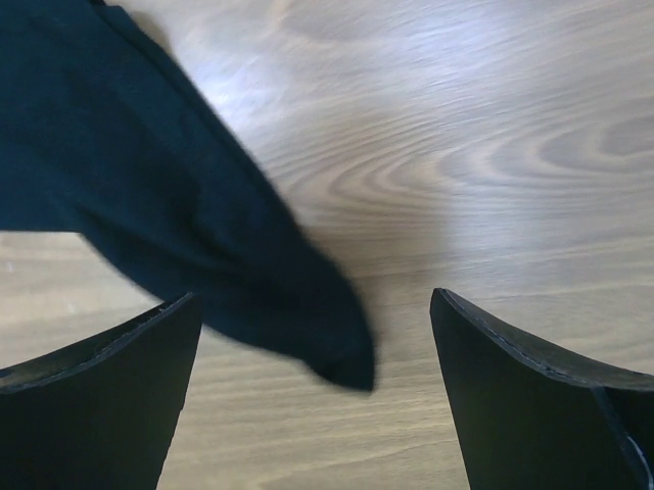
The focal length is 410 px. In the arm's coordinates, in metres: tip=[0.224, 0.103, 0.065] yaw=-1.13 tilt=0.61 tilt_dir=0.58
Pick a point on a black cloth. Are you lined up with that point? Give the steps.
Black cloth: pixel (119, 157)
Where the gripper would land if it went straight down: (326, 265)
Offset right in the image: about -0.091 m
Offset up in the image: about 0.050 m
Image right, in the arm's axes = (cos(yaw), sin(yaw)) = (cos(-1.13), sin(-1.13)) = (0.427, -0.904)
Image up, in the arm's axes = (-sin(yaw), cos(yaw)) = (0.904, 0.427)
Move = offset right * image right + offset up * image up = -0.091 * (0.427, -0.904) + 0.050 * (0.904, 0.427) = (0.006, 0.104) m
Goal = tip + move = (0.224, 0.103) + (0.006, 0.104) = (0.230, 0.207) m
Length of the move = sqrt(0.006^2 + 0.104^2) = 0.104 m
Lined up (within 0.02 m)? 0.104 >= 0.02, so no
